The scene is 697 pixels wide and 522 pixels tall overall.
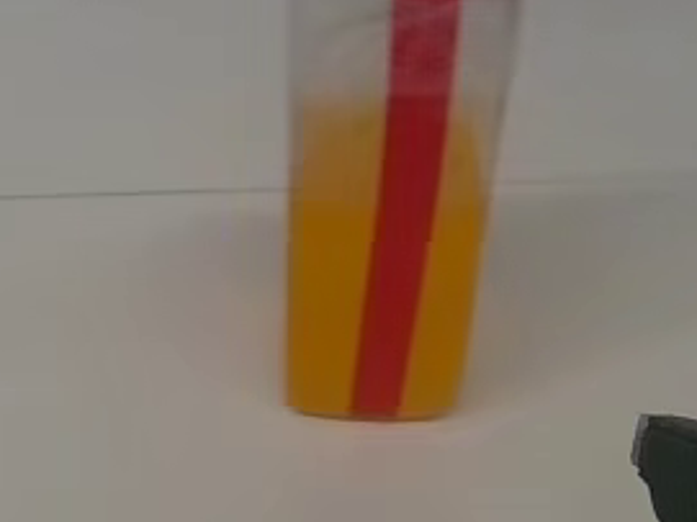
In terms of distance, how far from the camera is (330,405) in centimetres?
22.7

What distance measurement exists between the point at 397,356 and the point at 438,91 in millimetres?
60

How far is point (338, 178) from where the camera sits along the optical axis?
0.198m

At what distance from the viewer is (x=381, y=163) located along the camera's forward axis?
0.196 metres

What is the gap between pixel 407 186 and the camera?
0.653ft

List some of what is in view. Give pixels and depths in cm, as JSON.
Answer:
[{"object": "translucent orange-yellow drink", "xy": [345, 279], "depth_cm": 21.0}]

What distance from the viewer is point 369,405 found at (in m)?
0.227

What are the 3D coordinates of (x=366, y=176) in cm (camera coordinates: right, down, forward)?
(0.3, -1.6, 19.8)

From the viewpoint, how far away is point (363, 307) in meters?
0.213

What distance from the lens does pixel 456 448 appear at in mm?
224

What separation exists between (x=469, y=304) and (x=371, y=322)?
0.068 ft

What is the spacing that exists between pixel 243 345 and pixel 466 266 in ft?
0.211

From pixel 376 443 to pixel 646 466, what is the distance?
5.06 inches

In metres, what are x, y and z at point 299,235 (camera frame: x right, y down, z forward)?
(-0.010, -0.005, 0.204)

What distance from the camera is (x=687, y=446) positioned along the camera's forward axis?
92 mm
